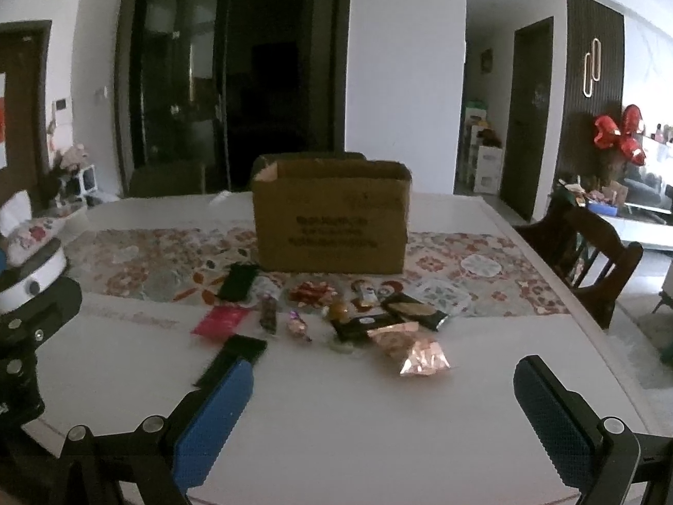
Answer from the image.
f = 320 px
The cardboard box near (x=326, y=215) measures 223 mm across.
